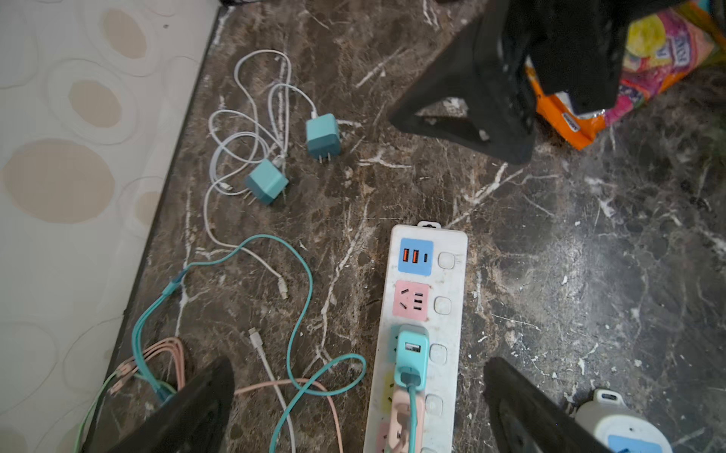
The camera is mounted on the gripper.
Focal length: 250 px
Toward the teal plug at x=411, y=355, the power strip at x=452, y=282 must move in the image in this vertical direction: down.
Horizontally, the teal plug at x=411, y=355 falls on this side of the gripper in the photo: right
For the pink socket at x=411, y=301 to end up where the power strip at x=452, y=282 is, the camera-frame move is 39 millimeters to the right, 19 millimeters up and 6 millimeters back.
